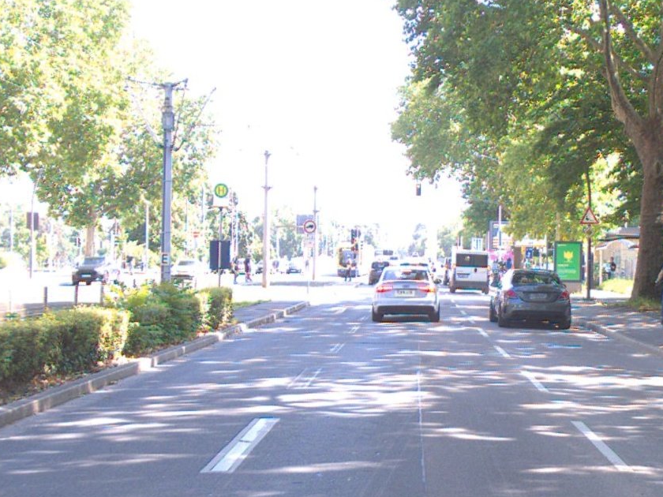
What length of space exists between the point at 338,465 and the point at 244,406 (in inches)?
168

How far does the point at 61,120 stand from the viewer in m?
59.9

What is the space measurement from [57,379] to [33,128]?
46.4 meters

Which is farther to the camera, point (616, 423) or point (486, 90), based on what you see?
point (486, 90)

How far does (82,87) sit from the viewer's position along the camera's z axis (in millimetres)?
65280

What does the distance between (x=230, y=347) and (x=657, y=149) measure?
1946 cm

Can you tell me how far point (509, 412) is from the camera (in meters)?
13.2

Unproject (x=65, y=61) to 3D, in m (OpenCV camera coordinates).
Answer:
(-12.62, -8.53, 62.33)

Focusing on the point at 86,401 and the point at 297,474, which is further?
the point at 86,401

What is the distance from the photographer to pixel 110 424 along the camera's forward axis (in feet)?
41.6

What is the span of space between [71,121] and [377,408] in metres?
55.4

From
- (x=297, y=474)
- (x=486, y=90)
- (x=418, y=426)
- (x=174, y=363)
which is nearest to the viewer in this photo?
(x=297, y=474)

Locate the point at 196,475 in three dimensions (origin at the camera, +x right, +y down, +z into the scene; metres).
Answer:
(-0.98, 1.58, 9.41)

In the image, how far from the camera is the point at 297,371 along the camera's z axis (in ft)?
60.8

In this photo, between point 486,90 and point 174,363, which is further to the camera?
point 486,90

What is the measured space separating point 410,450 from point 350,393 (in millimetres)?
4959

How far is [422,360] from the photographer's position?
20.5 m

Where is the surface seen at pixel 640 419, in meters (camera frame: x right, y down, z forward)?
(3.22, 1.70, 13.06)

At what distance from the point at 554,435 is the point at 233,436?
9.50ft

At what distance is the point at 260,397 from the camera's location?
15044 millimetres

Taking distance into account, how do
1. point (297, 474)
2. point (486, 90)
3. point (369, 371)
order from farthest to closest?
point (486, 90) → point (369, 371) → point (297, 474)

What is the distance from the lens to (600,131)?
5388cm

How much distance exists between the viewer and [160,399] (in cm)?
1515
